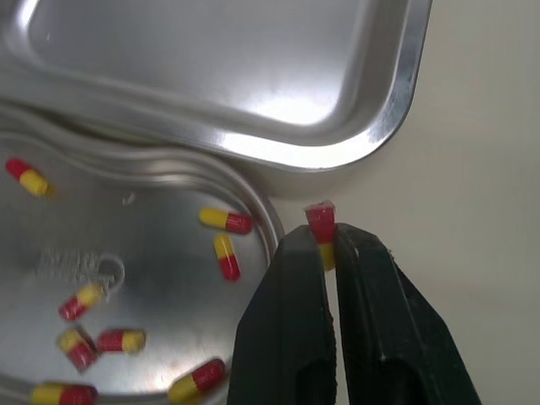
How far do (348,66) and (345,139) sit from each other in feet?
0.152

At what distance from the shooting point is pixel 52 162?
17.5cm

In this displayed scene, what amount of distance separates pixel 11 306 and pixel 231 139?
115 millimetres

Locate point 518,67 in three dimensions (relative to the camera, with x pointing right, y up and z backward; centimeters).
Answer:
(12.6, 6.9, -19.3)

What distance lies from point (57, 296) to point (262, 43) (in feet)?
0.484

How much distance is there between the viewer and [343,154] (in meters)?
0.165

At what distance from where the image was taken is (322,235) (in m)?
0.099

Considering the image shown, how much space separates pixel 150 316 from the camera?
170 millimetres

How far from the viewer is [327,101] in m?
0.189

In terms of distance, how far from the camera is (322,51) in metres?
0.194

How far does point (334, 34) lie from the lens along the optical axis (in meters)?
0.196

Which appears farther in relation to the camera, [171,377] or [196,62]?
[196,62]

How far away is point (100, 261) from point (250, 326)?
12.8 centimetres

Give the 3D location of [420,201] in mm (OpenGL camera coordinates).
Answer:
(69, 0, -180)

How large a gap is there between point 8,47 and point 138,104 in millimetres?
69

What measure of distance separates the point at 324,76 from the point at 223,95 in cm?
4.9

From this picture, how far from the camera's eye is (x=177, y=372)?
16.6 centimetres

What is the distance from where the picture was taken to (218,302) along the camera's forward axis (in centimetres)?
17.0

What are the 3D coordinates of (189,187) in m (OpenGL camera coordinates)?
(-0.035, 0.006, -0.175)

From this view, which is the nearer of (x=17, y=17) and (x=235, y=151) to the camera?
(x=235, y=151)
